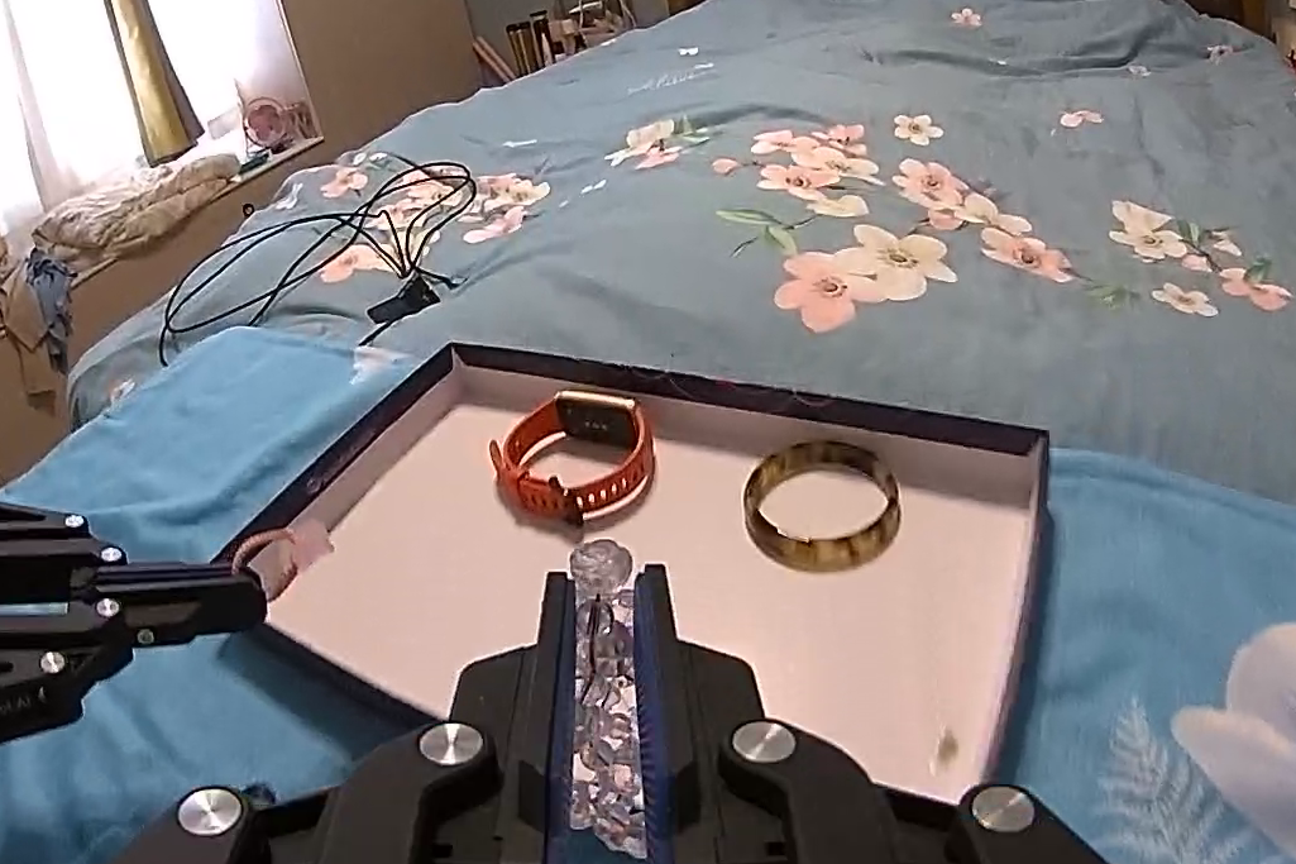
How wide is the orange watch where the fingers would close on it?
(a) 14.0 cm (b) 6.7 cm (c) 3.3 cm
(b)

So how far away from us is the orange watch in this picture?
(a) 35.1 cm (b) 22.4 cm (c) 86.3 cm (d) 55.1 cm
(a)

